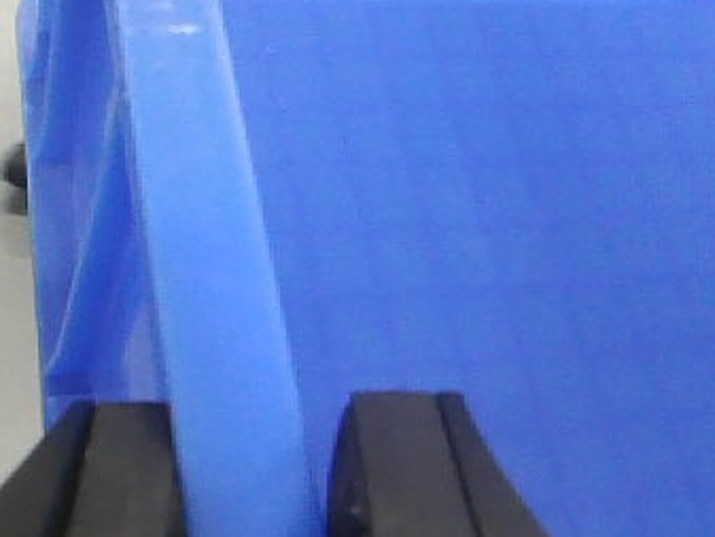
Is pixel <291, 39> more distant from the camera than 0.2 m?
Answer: yes
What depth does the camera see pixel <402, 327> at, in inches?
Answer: 12.6 in
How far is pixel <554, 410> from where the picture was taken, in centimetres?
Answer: 32.8 cm
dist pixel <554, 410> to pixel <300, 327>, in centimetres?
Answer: 8.0 cm
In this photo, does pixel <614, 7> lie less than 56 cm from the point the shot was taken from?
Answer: yes
